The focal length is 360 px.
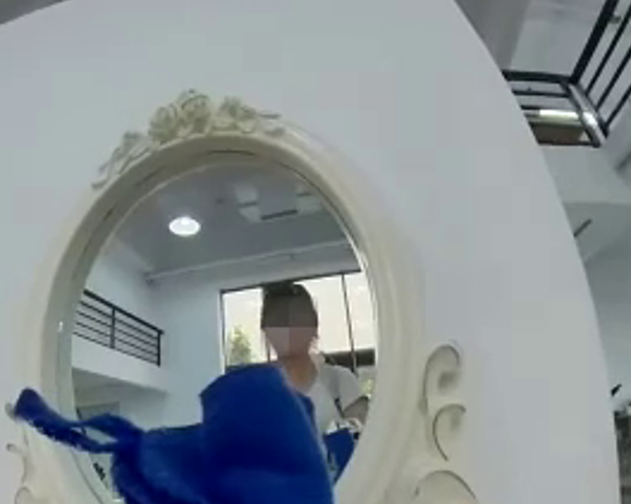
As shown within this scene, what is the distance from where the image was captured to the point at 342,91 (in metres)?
0.582

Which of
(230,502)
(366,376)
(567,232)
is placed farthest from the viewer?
(567,232)

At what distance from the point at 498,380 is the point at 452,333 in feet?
0.240

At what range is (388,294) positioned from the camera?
1.280 ft

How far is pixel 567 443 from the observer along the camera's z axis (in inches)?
12.93

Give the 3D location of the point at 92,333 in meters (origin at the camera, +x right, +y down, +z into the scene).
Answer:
(-0.334, 0.102, 0.478)

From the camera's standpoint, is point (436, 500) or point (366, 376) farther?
point (366, 376)

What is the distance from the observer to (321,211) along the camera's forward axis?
0.487 m

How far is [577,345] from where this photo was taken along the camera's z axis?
0.387 m

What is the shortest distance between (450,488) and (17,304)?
0.644 m

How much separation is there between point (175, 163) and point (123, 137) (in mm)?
93

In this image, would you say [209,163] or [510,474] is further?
[209,163]

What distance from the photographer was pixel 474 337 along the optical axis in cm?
38.7

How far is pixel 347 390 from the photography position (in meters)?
0.373

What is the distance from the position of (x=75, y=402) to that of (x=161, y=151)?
0.396m

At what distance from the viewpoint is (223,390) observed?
0.303ft

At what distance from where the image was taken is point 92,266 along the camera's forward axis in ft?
1.716

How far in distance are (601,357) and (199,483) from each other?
49.3cm

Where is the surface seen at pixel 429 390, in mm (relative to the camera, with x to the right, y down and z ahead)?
(118, 133, 341)

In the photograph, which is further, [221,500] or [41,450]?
[41,450]

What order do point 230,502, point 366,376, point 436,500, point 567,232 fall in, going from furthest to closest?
point 567,232 > point 366,376 > point 436,500 > point 230,502

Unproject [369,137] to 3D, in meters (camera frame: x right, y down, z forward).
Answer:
(0.074, -0.161, 0.531)

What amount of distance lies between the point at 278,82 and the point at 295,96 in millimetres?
49
